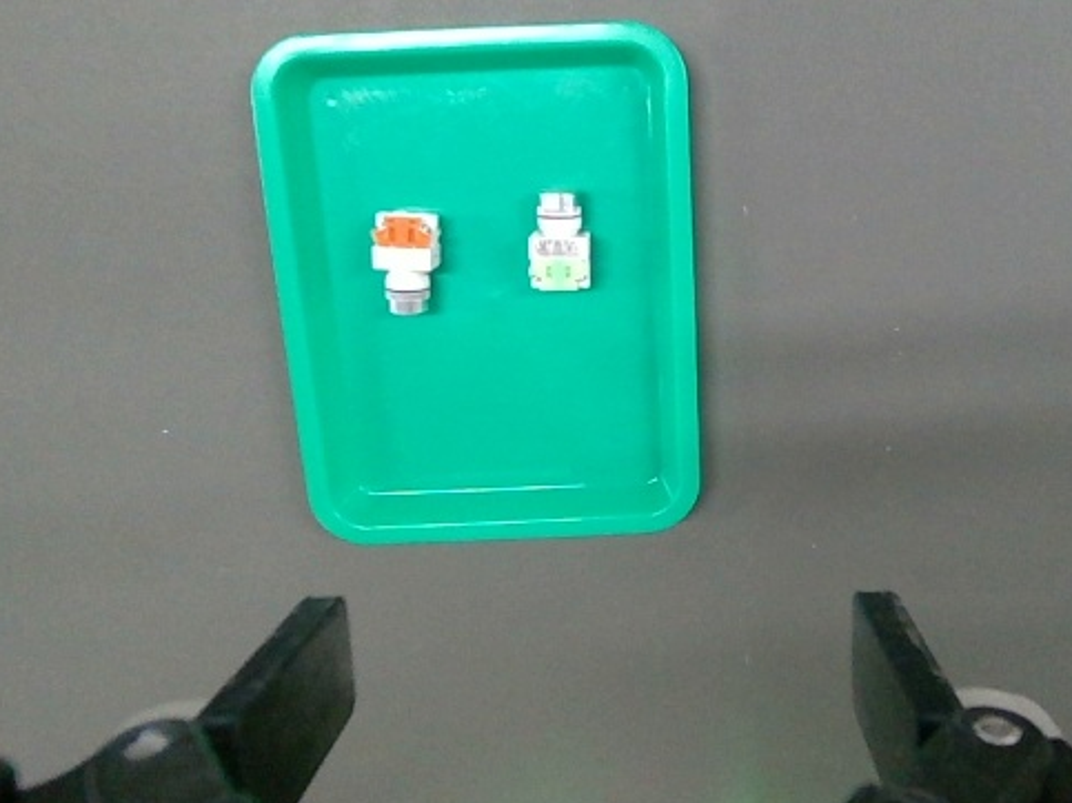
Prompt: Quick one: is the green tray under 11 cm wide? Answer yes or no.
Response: No

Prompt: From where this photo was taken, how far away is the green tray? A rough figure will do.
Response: About 60 cm

